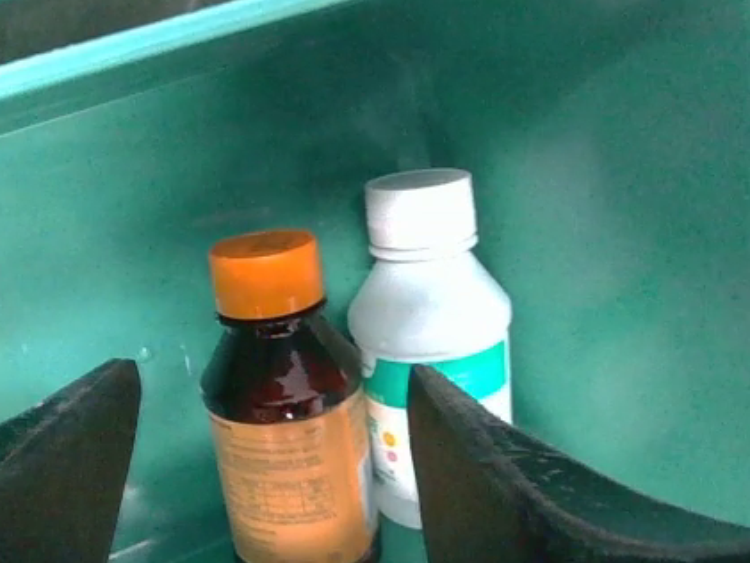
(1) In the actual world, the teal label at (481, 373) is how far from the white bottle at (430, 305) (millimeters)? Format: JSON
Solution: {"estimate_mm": 23}
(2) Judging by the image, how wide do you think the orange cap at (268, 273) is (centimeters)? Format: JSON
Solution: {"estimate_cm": 2.7}
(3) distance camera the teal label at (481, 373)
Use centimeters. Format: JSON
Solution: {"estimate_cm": 18.6}
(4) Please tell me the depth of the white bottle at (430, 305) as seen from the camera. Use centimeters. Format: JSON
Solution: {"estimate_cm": 18.3}
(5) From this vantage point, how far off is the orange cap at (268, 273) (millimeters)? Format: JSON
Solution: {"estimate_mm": 170}
